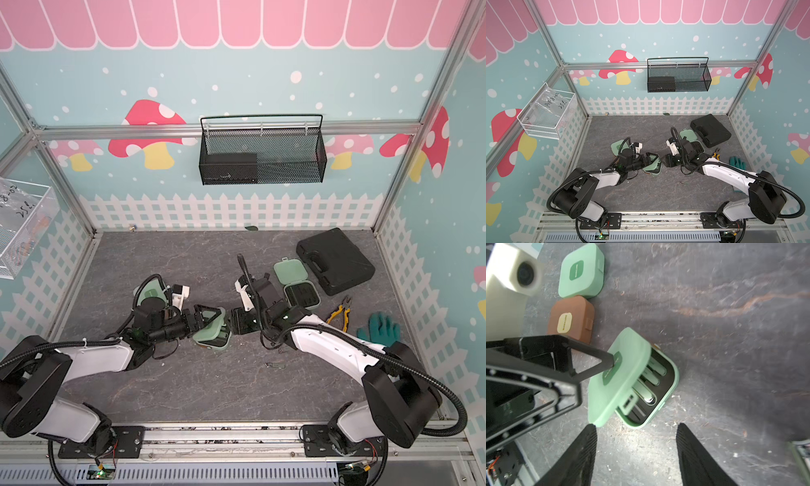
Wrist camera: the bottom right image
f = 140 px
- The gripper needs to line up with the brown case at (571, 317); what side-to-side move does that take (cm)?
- left: 13.3 centimetres
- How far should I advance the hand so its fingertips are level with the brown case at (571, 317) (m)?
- 0.224 metres
